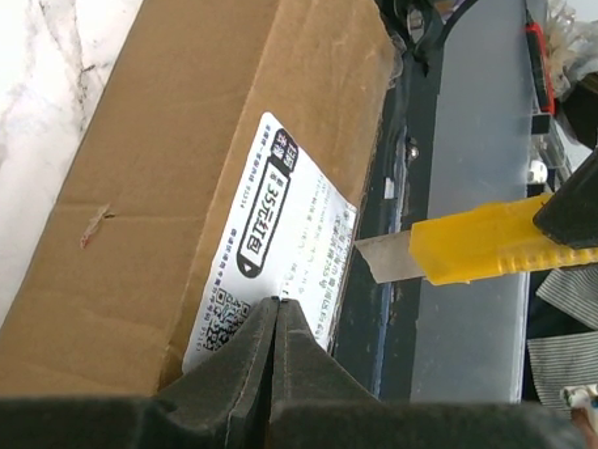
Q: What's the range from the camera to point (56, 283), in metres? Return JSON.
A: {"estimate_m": 0.150}
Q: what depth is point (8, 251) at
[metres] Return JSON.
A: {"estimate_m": 0.157}
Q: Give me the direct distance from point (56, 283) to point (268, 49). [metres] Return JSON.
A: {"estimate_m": 0.091}
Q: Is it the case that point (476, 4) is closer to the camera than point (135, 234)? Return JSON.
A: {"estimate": false}
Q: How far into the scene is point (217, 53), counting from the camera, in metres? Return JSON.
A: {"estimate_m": 0.155}
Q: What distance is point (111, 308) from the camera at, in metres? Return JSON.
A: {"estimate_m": 0.132}
